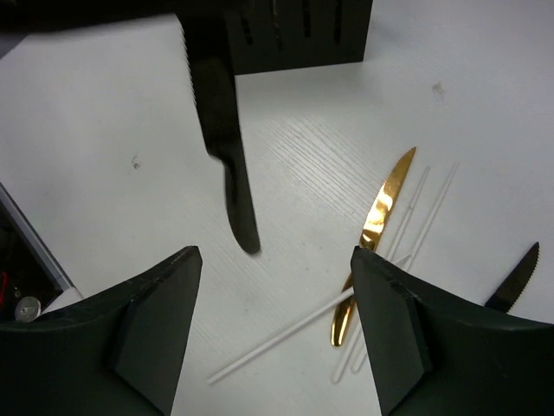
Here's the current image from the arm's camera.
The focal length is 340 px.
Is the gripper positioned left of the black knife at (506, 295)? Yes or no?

Yes

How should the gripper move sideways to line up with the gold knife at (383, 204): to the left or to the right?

Right

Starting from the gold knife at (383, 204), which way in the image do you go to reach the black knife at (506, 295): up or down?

Down

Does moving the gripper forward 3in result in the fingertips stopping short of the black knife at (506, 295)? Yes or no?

No

